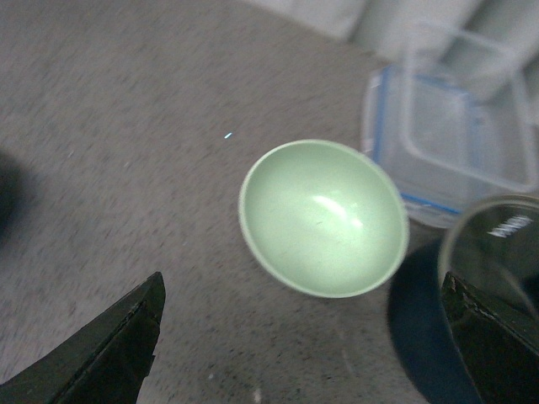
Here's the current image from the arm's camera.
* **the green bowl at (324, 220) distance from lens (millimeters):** 321
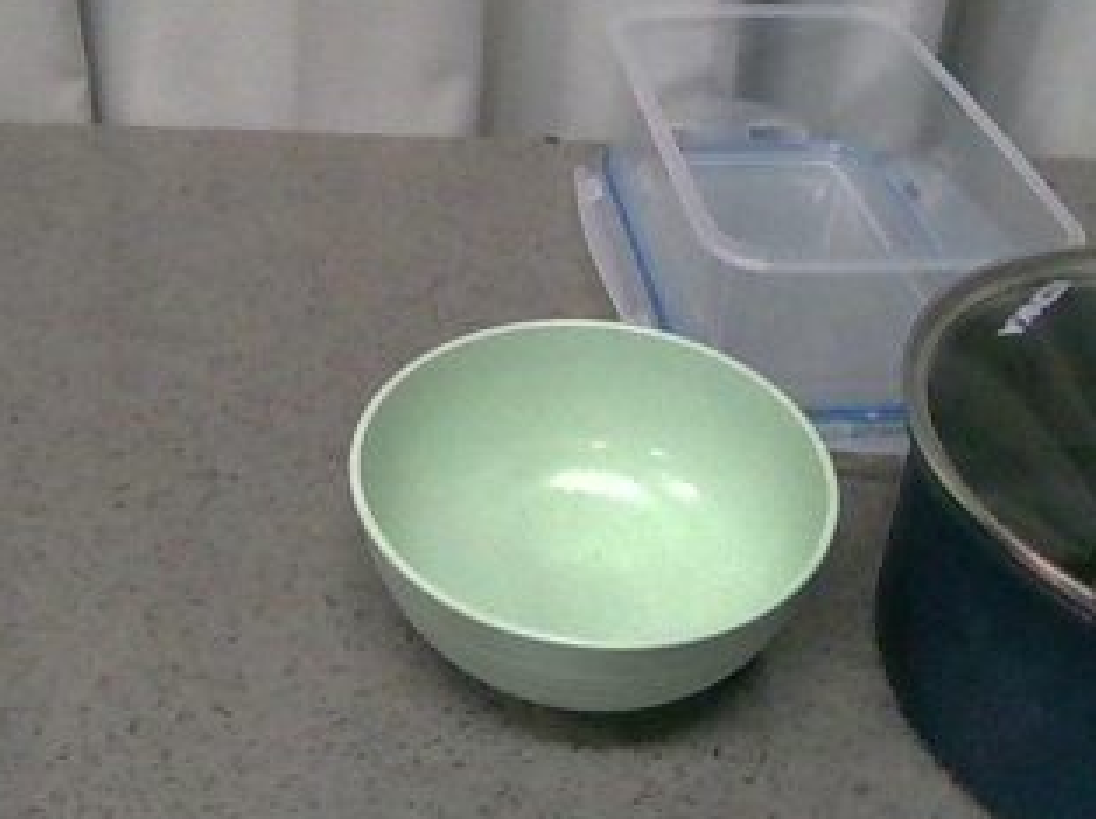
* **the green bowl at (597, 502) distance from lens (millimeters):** 450
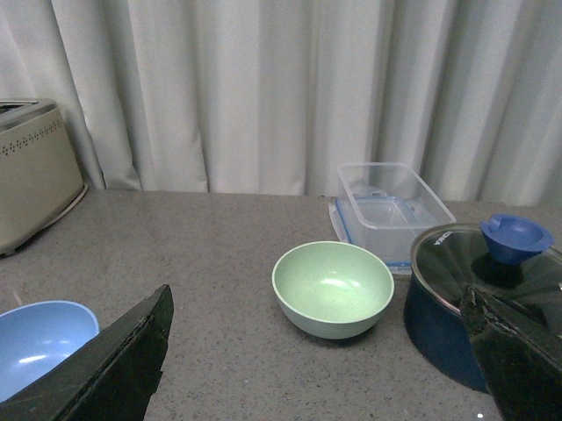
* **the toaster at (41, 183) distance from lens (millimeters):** 578
